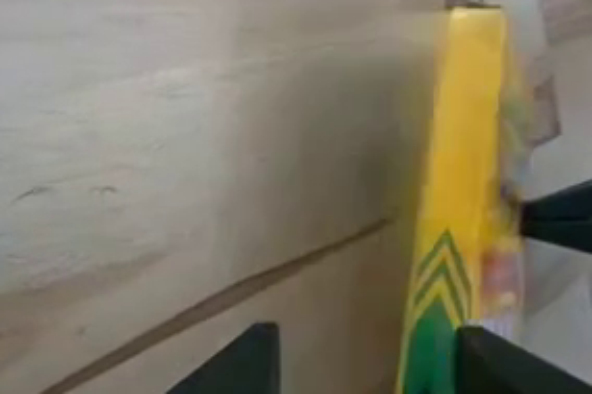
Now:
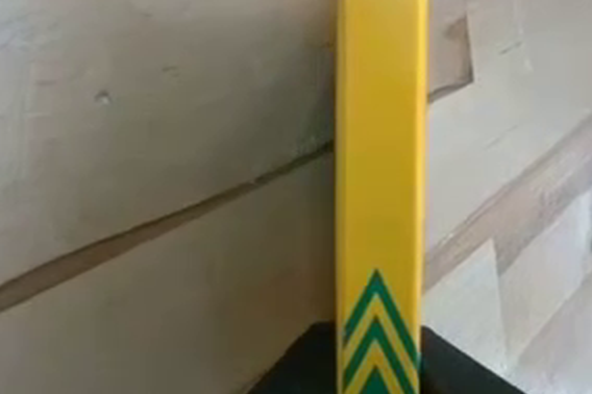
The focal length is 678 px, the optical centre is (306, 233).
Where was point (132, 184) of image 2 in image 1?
[285, 228]
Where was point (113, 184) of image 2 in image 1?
[272, 228]
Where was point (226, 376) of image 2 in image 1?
[355, 385]
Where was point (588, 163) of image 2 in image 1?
out of view
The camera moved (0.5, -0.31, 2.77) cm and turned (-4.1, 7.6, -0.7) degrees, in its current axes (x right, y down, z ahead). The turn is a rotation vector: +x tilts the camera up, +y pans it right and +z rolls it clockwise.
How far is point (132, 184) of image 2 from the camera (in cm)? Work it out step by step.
In image 1: (285, 228)
Lens distortion: small
Without the rotation = (285, 228) rotated by (4.1, -7.6, 0.7) degrees = (194, 178)
Disparity in x = 194 - 132 = 62 px
Pixels from centre = 194 - 306 = -112 px
Depth = (focal length * move right - pixels from centre * move ahead) / disparity = (678 * 0.5 - (-112) * 2.77) / 62 = (339 - (-310.24)) / 62 = 649.24 / 62 = 10.5 cm
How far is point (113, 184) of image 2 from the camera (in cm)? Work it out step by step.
In image 1: (272, 228)
Lens distortion: small
Without the rotation = (272, 228) rotated by (4.1, -7.6, 0.7) degrees = (181, 178)
Disparity in x = 181 - 113 = 68 px
Pixels from centre = 181 - 306 = -125 px
Depth = (focal length * move right - pixels from centre * move ahead) / disparity = (678 * 0.5 - (-125) * 2.77) / 68 = (339 - (-346.25)) / 68 = 685.25 / 68 = 10.1 cm
